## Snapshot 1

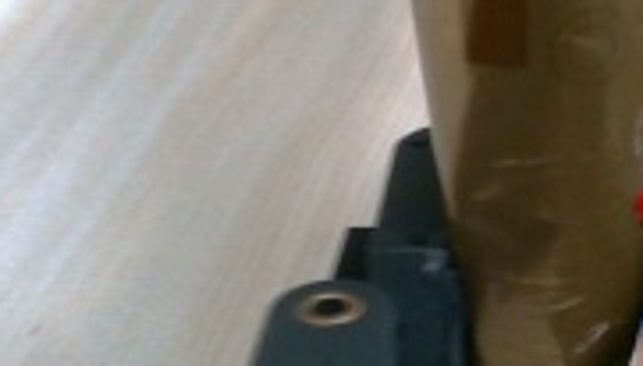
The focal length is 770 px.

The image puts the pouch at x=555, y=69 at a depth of 6.2 cm.
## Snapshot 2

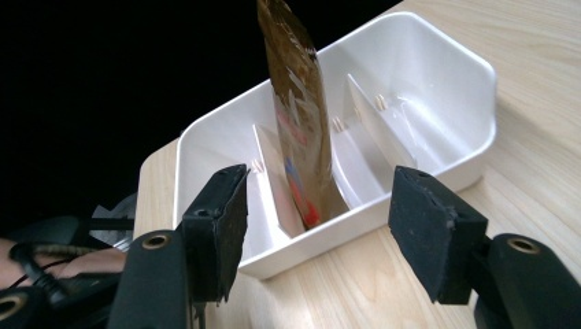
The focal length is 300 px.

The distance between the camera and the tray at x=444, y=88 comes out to 24.2 cm.
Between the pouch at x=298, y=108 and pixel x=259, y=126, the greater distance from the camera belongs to pixel x=259, y=126.
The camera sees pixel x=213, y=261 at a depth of 7.1 cm.
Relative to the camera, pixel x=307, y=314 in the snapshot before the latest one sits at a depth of 7.0 cm.
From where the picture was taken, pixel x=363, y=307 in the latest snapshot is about 21.4 cm away.
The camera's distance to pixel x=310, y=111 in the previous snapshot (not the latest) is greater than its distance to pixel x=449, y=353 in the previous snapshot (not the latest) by 10.4 cm.
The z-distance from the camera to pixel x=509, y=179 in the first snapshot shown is 7.0 cm.
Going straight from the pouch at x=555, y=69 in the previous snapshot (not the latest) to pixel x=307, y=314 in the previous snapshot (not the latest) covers 3.1 cm.
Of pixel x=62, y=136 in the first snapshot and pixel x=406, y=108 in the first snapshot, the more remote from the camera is pixel x=406, y=108 in the first snapshot.
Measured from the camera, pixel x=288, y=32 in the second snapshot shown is 16.4 cm away.
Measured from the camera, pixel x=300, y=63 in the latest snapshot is 16.9 cm away.
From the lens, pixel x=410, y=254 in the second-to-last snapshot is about 7.8 cm away.
